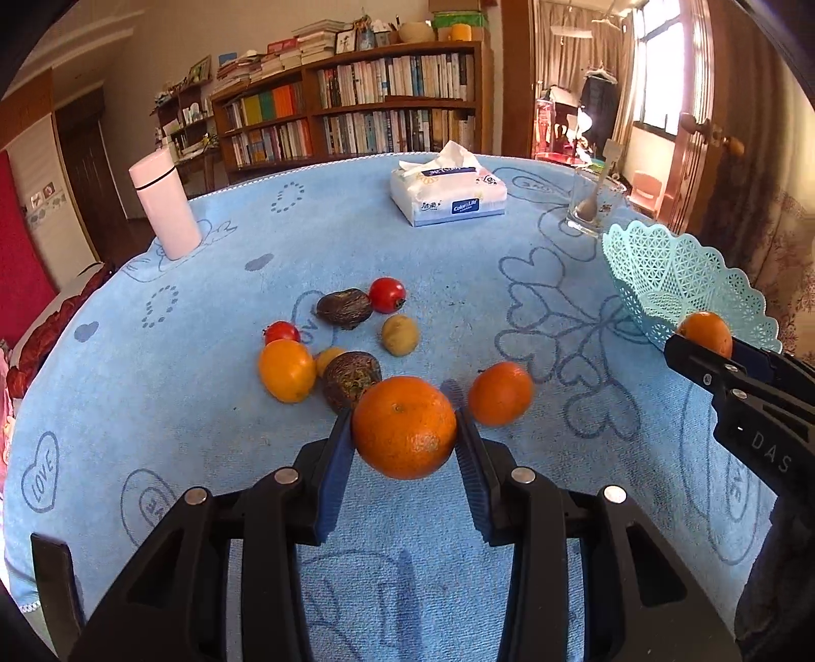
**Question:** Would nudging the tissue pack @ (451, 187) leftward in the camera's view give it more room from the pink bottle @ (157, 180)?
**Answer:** no

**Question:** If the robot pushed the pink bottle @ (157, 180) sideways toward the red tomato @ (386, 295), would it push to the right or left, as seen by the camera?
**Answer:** right

